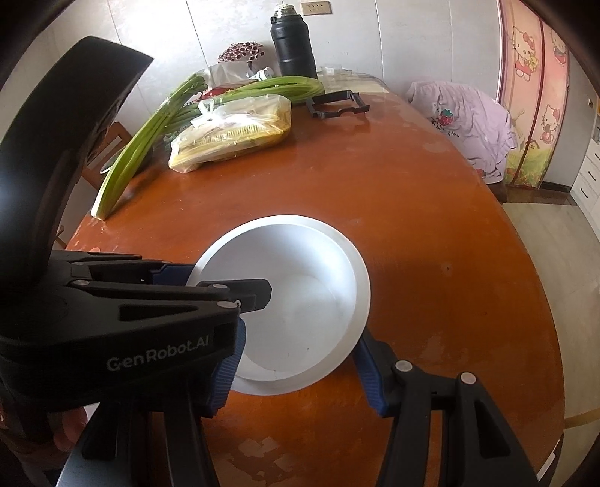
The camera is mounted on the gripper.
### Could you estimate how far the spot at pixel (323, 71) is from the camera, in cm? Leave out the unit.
63.2

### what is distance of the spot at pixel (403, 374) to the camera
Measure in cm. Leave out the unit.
7.0

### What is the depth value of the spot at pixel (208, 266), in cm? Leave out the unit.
13.9

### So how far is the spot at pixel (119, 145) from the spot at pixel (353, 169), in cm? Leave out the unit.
131.3

